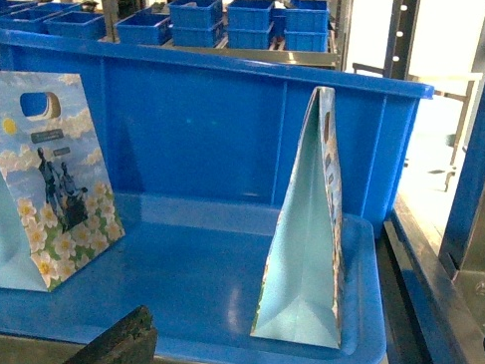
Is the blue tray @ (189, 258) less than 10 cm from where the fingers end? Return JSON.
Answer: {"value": false}
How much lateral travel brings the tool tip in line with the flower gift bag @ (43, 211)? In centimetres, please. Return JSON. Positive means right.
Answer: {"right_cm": -19.4}
